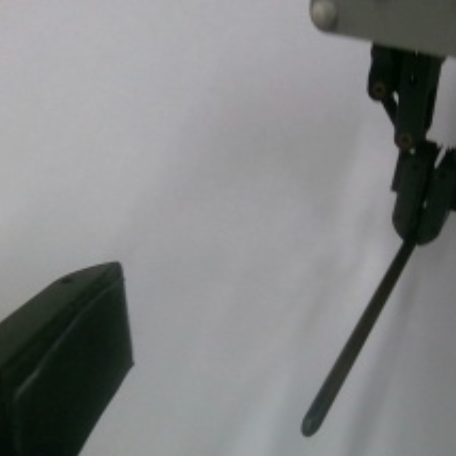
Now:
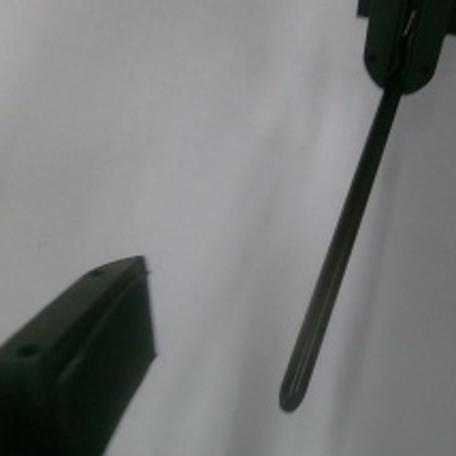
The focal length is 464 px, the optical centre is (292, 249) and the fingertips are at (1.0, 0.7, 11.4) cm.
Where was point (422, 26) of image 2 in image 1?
[433, 202]
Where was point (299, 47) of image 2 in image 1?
[352, 203]
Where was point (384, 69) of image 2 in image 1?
[405, 225]
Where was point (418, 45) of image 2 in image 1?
[429, 213]
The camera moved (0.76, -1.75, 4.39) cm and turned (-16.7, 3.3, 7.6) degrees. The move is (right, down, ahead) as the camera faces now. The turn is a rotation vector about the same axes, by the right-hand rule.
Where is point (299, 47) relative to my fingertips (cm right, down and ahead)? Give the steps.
In image 1: (352, 203)
Lens distortion: small
With the camera's turn undone = (352, 203) rotated by (16.7, -3.3, -7.6) degrees = (312, 53)
Parallax in x = 312 - 299 = 13 px
Pixels from centre = 312 - 292 = 20 px
Depth = (focal length × move right - pixels from centre × move ahead) / parallax = (464 × 0.76 - 20 × 4.39) / 13 = (352.64 - 87.8) / 13 = 264.84 / 13 = 20.4 cm
Right of the camera = (x - centre x) × depth / focal length = (299 - 292) × 20.4 / 464 = 0.3 cm
Down from the camera = (y - centre y) × depth / focal length = (47 - 249) × 20.4 / 464 = -8.9 cm
From the fingertips = (right, down, depth) - fingertips = (0.3, -8.9, 20.4) - (1.0, 0.7, 11.4) = (-0.7, -9.6, 9.0) cm
Between the fingers? no
